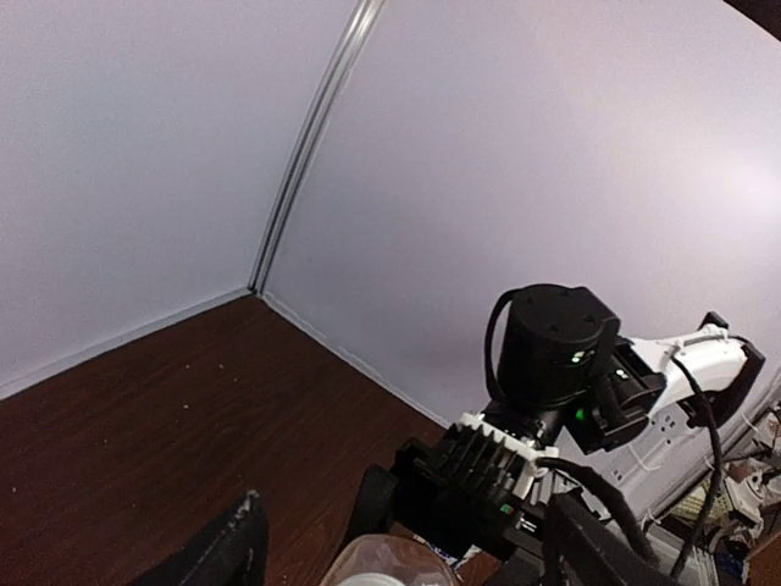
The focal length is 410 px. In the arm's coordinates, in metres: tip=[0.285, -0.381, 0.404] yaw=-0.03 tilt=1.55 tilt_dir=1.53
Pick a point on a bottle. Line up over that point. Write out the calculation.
Bottle: at (378, 560)
Spot straight below the gripper: (359, 573)
Offset right in the picture ~ 0.006 m
Offset up in the picture ~ 0.006 m
Picture right, in the arm's axes = (cos(yaw), sin(yaw)) = (cos(-0.03), sin(-0.03)) = (1.000, -0.030)
Picture up, in the arm's axes = (-sin(yaw), cos(yaw)) = (0.030, 1.000)
Move = offset right * picture right + offset up * picture up = 0.006 * (1.000, -0.030) + 0.006 * (0.030, 1.000) = (0.006, 0.006) m
New position = tip + move = (0.285, -0.381) + (0.006, 0.006) = (0.291, -0.375) m
Length of the move = sqrt(0.006**2 + 0.006**2) = 0.008 m
Lined up to begin with (within 0.02 m)? 0.008 < 0.02, so yes
